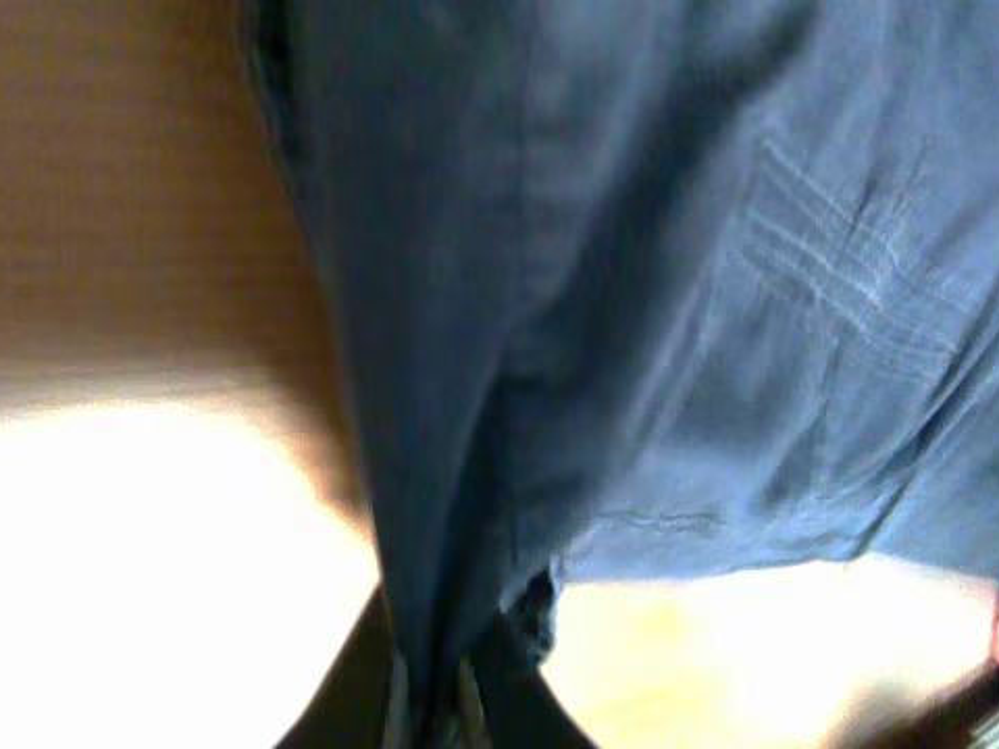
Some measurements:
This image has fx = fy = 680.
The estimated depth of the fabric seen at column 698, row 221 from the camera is 15.6 centimetres.
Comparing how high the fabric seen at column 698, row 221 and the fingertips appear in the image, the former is higher.
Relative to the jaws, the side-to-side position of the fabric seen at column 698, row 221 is 6.2 centimetres right.
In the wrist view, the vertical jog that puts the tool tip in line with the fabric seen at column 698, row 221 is 3.6 centimetres up.
